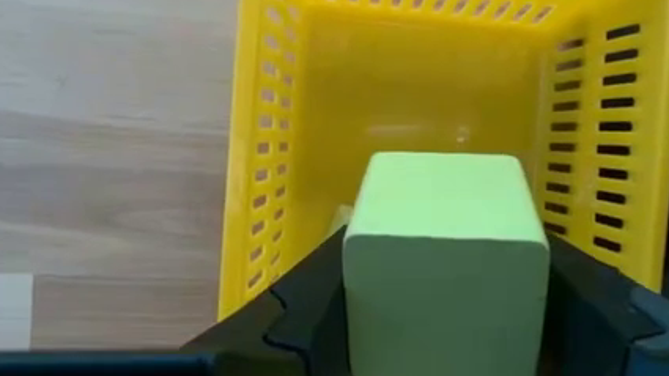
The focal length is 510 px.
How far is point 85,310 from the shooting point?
0.601 feet

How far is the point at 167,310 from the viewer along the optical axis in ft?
0.605

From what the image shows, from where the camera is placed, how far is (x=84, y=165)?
0.585 ft

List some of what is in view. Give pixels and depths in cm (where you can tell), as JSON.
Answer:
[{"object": "yellow bin", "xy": [290, 79]}, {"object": "yellow-green block", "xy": [444, 268], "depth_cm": 7.4}]

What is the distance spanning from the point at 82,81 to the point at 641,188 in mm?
177

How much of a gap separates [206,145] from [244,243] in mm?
63

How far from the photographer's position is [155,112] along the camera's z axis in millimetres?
177

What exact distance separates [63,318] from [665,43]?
8.07 inches

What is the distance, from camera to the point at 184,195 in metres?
0.181

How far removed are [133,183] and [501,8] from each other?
0.137 meters

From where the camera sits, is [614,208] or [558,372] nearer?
[558,372]

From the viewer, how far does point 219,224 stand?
0.182m

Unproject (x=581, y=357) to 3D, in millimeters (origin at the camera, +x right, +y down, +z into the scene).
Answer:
(34, 23, 67)

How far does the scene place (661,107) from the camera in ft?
0.417

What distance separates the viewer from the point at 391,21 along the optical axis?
0.174m

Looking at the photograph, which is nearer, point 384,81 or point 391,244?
point 391,244

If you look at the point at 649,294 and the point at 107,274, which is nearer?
the point at 649,294

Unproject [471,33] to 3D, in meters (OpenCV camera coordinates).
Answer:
(0.049, -0.055, 0.176)
